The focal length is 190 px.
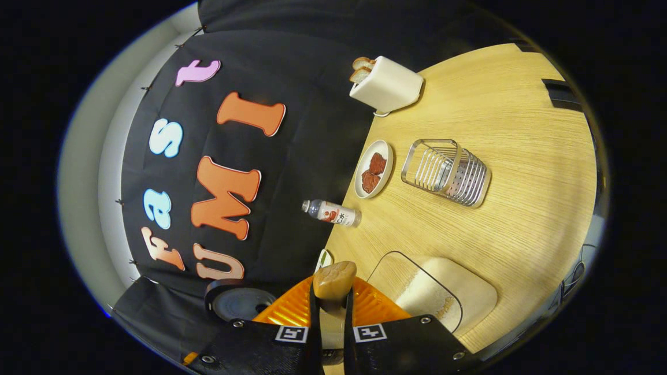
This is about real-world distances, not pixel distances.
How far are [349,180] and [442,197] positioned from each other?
1.675 feet

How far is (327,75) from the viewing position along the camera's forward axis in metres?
0.651

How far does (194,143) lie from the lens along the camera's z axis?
61.1 centimetres

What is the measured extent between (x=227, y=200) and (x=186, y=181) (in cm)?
23.3

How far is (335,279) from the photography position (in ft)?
0.328

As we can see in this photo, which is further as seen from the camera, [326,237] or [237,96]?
[326,237]

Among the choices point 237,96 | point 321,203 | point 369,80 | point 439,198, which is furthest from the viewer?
point 237,96

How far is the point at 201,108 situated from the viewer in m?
0.583

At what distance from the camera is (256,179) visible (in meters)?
0.706

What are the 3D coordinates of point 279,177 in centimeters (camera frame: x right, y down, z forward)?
(-21.7, -4.6, 72.2)

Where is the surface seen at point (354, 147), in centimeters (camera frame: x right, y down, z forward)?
(8.5, -18.6, 74.5)

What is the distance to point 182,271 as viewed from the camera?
0.708 metres

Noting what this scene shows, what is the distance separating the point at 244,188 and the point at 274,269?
0.491m

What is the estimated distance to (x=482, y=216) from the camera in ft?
0.626

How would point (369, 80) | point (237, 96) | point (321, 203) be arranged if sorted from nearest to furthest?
point (369, 80)
point (321, 203)
point (237, 96)

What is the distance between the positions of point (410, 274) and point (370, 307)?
0.245m

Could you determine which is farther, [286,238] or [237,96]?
[286,238]

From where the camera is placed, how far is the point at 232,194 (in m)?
0.697

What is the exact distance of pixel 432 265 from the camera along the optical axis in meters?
0.239

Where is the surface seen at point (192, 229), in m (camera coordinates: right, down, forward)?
(-0.683, 0.225, 0.689)

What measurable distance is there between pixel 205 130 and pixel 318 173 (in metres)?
0.536

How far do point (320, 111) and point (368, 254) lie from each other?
24.04 inches

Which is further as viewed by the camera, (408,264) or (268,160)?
(268,160)
